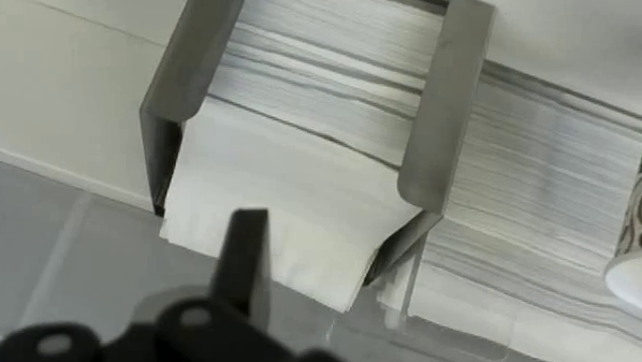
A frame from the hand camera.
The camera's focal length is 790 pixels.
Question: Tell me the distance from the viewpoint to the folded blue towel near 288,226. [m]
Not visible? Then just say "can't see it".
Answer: can't see it

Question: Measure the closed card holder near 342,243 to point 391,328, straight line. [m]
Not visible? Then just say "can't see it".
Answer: can't see it

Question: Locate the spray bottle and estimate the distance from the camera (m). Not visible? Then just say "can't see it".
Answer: can't see it

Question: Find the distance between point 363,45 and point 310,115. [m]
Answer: 0.045 meters

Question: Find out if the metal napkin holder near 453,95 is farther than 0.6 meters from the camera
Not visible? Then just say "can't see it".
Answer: no

